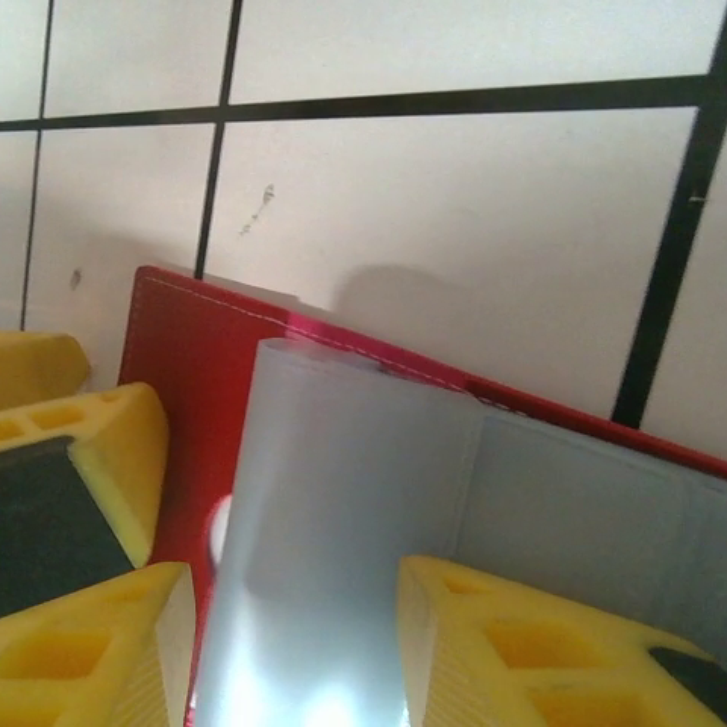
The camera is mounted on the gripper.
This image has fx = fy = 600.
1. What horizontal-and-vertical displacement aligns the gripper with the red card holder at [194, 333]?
Left: 0.9 inches; up: 0.6 inches
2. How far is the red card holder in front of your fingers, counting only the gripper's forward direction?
About 2.6 inches
